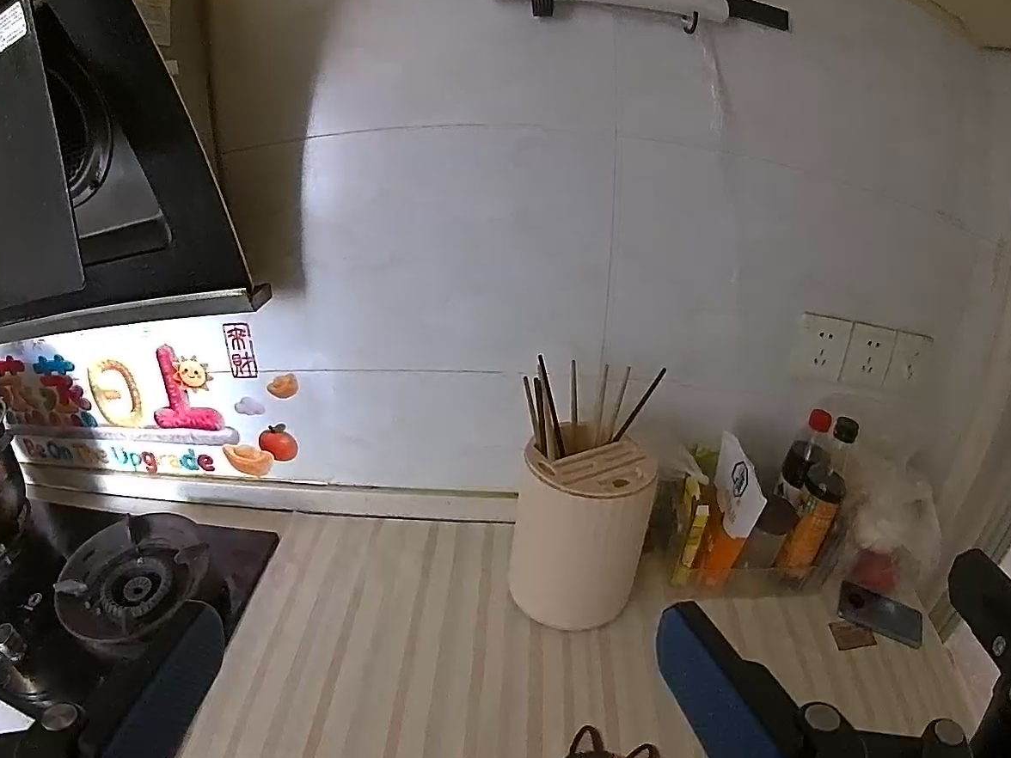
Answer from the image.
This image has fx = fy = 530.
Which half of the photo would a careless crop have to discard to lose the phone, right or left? right
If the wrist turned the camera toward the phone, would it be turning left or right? right
